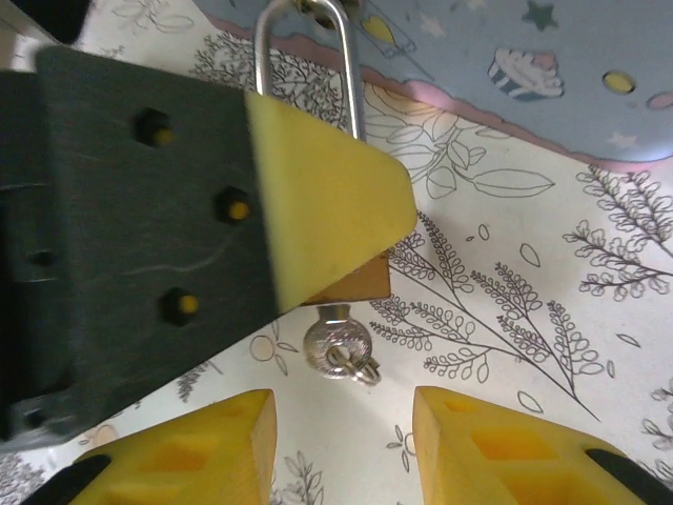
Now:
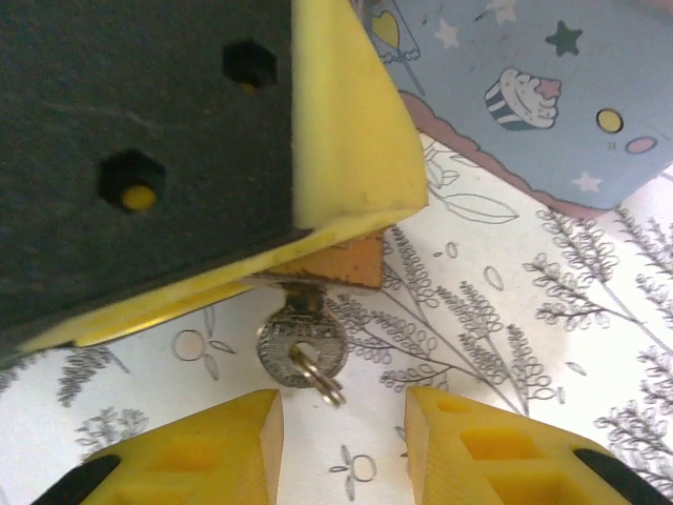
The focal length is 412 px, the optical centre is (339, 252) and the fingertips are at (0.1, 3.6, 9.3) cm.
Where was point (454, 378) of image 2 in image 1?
[494, 359]
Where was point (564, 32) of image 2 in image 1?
[536, 9]
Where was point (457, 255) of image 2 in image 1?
[490, 236]
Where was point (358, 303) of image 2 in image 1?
[396, 297]
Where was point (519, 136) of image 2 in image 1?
[536, 106]
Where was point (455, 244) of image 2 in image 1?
[487, 225]
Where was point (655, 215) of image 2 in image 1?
out of view
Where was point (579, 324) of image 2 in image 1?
[631, 293]
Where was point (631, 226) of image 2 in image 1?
out of view
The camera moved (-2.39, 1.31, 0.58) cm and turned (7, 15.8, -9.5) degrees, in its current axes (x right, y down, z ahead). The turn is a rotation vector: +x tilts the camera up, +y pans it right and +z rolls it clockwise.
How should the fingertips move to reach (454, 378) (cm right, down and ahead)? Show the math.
Same point in image 1: (494, 359)
Lens distortion: small
Without the rotation = (494, 359) rotated by (-7, -15.8, 9.5) degrees = (355, 422)
Shift in x = 355 − 454 = -99 px
Pixels from centre = 355 − 339 = 16 px
Depth = (focal length × move right − pixels from centre × move ahead) / shift = (412 × (-2.39) − 16 × 0.58) / (-99) = (-984.68 − 9.28) / (-99) = -993.96 / (-99) = 10.0 cm
Right of the camera = (x − centre x) × depth / focal length = (454 − 339) × 10.0 / 412 = 2.8 cm
Down from the camera = (y − centre y) × depth / focal length = (378 − 252) × 10.0 / 412 = 3.1 cm
Offset = (right, down, depth) − fingertips = (2.8, 3.1, 10.0) − (0.1, 3.6, 9.3) = (2.7, -0.5, 0.7) cm
Between the fingers? maybe
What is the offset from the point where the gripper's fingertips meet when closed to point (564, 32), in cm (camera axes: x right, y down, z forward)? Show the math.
Same point in image 1: (536, 9)
Lens distortion: small
Without the rotation = (536, 9) rotated by (-7, -15.8, 9.5) degrees = (431, 112)
Shift in x = 431 − 564 = -133 px
Pixels from centre = 431 − 339 = 92 px
Depth = (focal length × move right − pixels from centre × move ahead) / shift = (412 × (-2.39) − 92 × 0.58) / (-133) = (-984.68 − 53.36) / (-133) = -1038.04 / (-133) = 7.8 cm
Right of the camera = (x − centre x) × depth / focal length = (564 − 339) × 7.8 / 412 = 4.3 cm
Down from the camera = (y − centre y) × depth / focal length = (32 − 252) × 7.8 / 412 = -4.2 cm
Offset = (right, down, depth) − fingertips = (4.3, -4.2, 7.8) − (0.1, 3.6, 9.3) = (4.2, -7.8, -1.5) cm
Between the fingers? no
